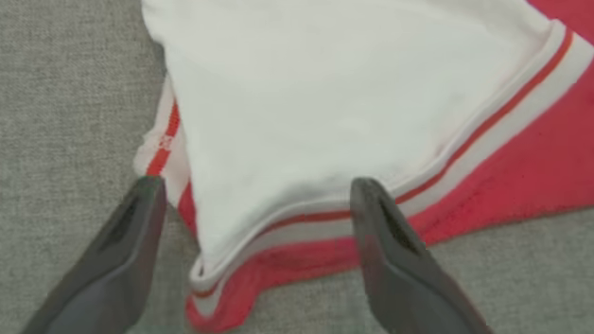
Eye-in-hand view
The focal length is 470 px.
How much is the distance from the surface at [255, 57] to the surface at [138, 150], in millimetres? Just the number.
46

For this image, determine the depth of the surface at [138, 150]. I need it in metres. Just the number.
0.133

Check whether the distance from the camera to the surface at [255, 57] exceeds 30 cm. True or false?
false

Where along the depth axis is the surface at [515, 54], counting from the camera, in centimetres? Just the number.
16.2

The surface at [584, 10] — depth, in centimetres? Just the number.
20.3

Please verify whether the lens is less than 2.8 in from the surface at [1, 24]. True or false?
false

